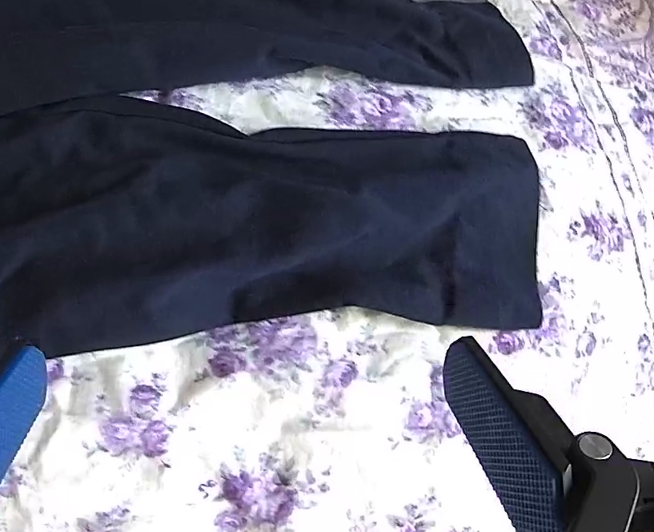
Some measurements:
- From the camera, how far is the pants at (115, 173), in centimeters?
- ~26.2 centimeters
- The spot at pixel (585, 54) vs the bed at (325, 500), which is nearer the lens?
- The bed at (325, 500)
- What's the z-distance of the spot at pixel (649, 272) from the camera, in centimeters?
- ~31.5 centimeters
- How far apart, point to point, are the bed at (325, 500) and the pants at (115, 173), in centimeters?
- ~21.5 centimeters
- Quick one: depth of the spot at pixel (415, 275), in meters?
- ~0.277 meters
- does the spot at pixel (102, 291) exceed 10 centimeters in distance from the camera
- Yes
